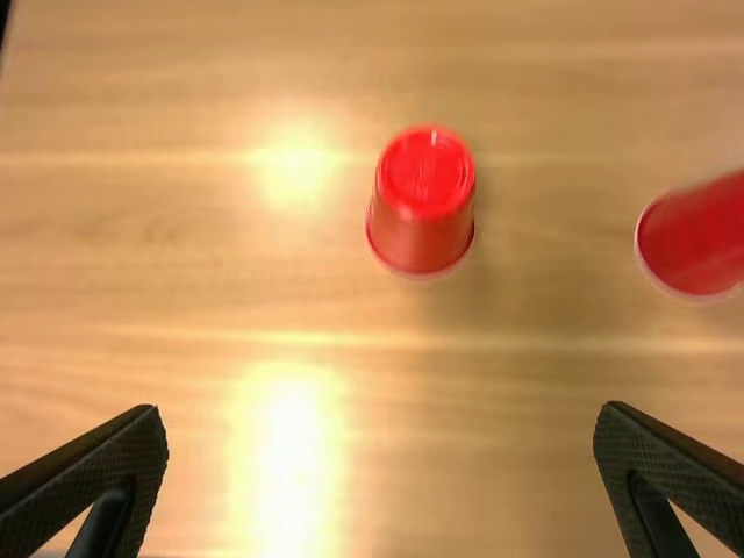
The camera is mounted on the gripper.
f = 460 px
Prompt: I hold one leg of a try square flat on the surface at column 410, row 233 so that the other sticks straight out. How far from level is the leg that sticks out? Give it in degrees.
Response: About 8°

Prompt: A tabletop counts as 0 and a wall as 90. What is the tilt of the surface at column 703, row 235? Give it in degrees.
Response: About 85°

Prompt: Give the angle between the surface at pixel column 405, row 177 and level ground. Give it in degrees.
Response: About 2°

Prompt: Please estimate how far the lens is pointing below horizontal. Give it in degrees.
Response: About 79°

